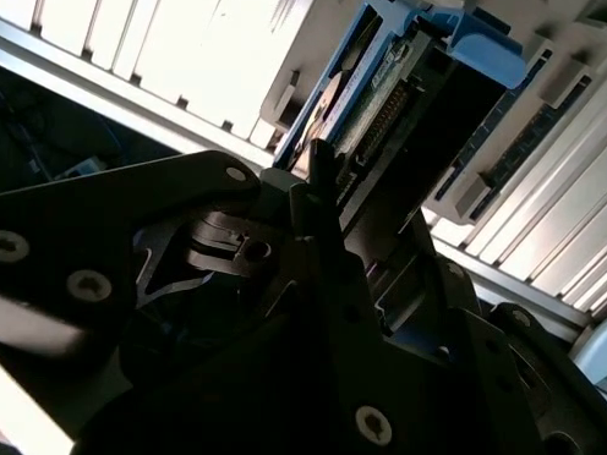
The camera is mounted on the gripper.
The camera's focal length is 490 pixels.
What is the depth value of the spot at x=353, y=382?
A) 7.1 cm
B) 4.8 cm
A
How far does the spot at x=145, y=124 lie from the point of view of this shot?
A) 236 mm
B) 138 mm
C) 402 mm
C
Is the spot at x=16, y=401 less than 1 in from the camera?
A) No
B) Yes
A
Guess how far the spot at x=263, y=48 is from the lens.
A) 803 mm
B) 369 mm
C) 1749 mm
B
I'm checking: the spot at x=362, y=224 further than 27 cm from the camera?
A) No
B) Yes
A
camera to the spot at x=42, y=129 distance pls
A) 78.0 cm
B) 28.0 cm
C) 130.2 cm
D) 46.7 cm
C
